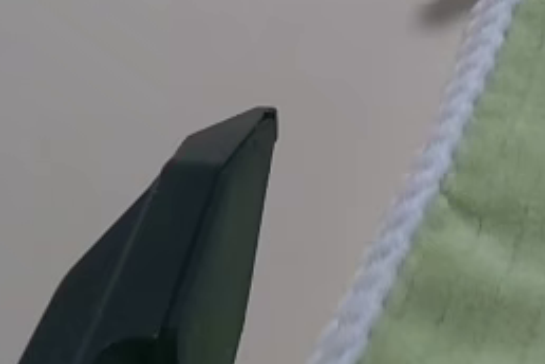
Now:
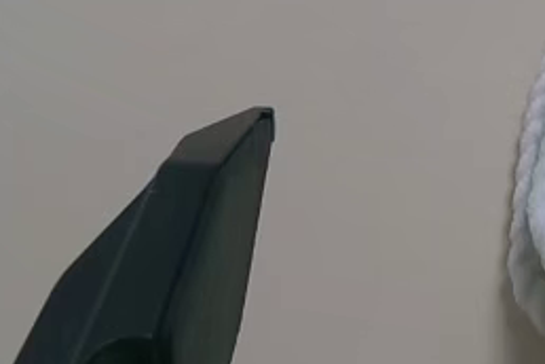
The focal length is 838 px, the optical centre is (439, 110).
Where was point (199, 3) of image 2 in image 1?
[122, 20]
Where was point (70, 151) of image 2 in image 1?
out of view
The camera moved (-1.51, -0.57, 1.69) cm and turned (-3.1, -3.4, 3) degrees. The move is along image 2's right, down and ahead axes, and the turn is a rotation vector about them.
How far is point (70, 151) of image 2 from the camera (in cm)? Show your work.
Same point in image 1: out of view, so can't triangulate
Estimated depth: about 24.2 cm
